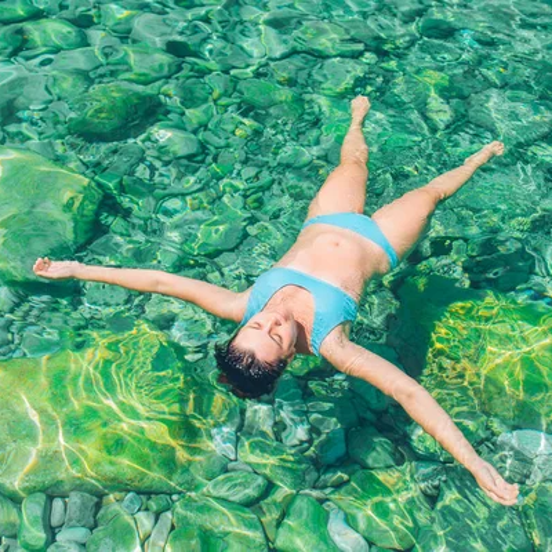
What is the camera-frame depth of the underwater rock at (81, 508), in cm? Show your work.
Opposite edges: (83, 492), (80, 526)
Actual span parallel to the image plane: about 22.9 cm
Apparent span = sqrt((83 - 80)^2 + (526 - 492)^2) = 34 px
Focal length: about 670 px
Depth = focal length * actual span / apparent span = 670 * 22.9 / 34 = 451.3 cm
